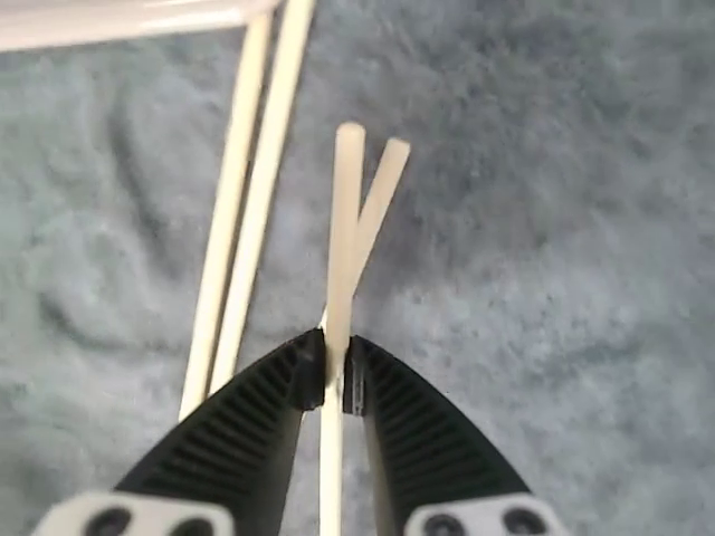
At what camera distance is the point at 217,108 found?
125mm

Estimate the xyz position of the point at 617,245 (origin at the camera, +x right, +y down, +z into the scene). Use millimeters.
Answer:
(66, -6, 134)

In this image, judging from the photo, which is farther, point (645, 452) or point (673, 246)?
point (645, 452)

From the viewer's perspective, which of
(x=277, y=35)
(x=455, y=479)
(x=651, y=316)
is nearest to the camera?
(x=455, y=479)

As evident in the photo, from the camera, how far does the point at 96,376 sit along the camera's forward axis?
158 millimetres

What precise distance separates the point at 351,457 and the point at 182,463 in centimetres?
8.9

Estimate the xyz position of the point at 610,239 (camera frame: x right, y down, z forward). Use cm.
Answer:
(6.4, -0.8, 13.4)

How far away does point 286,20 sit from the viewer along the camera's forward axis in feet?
0.367

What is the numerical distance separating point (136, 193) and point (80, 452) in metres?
0.096

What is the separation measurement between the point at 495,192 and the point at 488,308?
3.4cm

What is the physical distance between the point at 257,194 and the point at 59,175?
2.13 inches

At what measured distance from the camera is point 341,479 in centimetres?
16.5

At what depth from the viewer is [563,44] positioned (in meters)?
0.116

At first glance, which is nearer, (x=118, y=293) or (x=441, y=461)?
(x=441, y=461)

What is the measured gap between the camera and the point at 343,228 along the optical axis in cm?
12.9

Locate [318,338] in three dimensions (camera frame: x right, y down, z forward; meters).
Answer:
(-0.012, 0.018, 0.127)

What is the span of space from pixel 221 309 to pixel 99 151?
52mm

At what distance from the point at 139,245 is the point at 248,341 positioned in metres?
0.040

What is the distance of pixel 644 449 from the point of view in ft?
0.516

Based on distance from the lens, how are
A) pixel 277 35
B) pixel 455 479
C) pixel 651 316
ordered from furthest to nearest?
pixel 651 316
pixel 277 35
pixel 455 479

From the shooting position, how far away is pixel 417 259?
5.47 inches

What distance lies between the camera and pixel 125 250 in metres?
0.141

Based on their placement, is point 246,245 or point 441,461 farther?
point 246,245
